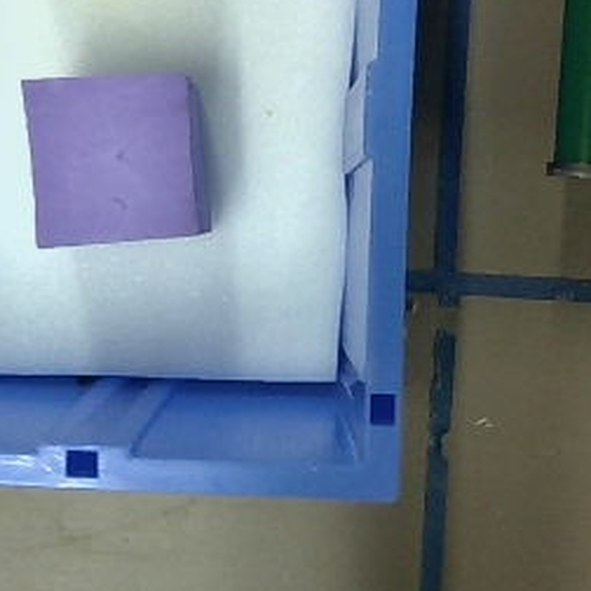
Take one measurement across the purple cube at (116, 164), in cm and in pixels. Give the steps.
Physical size ~ 5.8 cm
Opposite edges: (109, 76), (123, 242)
Size in the image = sqrt((123 - 109)**2 + (242 - 76)**2) = 167 px
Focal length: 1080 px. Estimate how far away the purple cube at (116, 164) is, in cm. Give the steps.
Distance = focal length * physical size / size in the image = 1080 * 5.8 / 167 = 37.5 cm
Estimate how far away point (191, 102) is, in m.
0.39
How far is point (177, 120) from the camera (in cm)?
37.7
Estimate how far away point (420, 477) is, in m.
0.48
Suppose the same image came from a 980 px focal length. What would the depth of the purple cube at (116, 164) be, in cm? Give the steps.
Distance = focal length * physical size / size in the image = 980 * 5.8 / 167 = 34.0 cm
